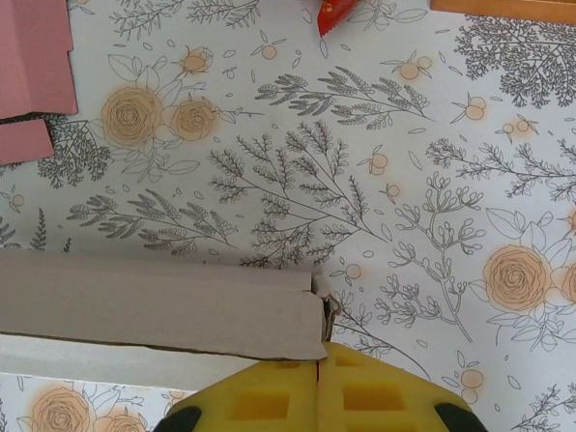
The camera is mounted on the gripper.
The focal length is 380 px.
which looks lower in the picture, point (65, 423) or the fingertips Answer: Point (65, 423)
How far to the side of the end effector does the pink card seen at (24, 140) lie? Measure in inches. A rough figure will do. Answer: Left: 7in
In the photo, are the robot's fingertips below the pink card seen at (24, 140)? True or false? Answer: True
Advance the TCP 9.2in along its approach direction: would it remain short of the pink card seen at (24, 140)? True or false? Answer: False
